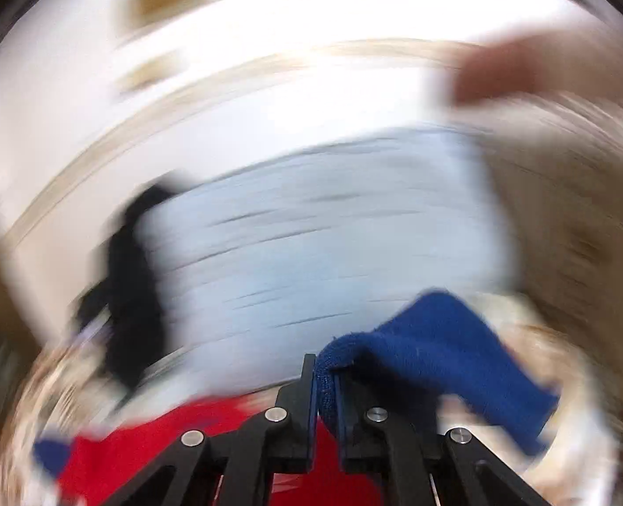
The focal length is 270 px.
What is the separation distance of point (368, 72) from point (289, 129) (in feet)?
0.629

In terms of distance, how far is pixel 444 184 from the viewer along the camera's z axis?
32.4cm

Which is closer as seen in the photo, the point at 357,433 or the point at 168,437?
the point at 357,433

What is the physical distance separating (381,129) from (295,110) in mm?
137

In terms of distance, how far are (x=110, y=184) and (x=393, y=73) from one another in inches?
22.55

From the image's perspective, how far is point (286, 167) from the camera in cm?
36.4

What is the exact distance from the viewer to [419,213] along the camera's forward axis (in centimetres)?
31.9

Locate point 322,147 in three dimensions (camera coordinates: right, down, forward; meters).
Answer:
(0.014, -0.151, 0.368)

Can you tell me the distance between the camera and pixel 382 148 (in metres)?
0.358

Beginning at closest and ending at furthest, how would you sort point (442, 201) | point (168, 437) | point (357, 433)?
point (357, 433) → point (168, 437) → point (442, 201)

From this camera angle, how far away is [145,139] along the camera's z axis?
0.436 m

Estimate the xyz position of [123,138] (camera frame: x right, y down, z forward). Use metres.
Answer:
(-0.412, -0.267, 0.454)

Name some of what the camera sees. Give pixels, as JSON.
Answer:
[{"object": "blue cuff", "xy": [440, 353]}]

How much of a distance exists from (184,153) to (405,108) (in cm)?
36.6

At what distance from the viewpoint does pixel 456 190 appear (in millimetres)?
317

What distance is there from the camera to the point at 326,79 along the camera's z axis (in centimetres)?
40.5

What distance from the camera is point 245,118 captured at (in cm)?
40.2

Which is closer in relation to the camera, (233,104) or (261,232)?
(261,232)
